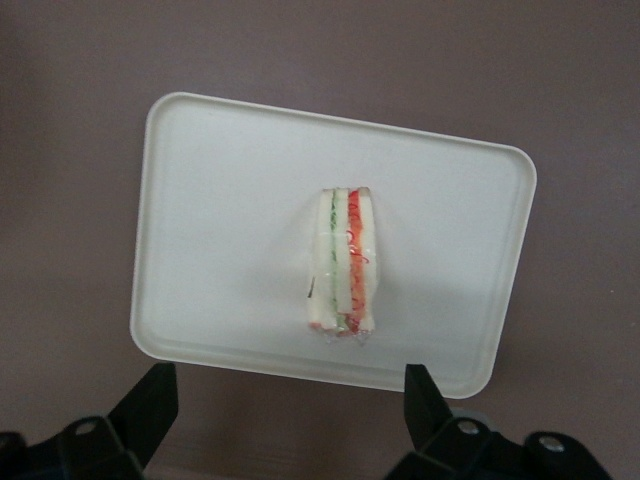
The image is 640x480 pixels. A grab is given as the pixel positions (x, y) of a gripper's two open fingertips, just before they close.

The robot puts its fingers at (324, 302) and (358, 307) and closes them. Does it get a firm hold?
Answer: No

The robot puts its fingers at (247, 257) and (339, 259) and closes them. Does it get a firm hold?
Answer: No

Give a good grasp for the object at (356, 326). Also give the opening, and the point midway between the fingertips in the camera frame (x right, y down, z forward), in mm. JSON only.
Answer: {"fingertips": [[297, 276], [390, 269]], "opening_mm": 81, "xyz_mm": [19, 25, 340]}

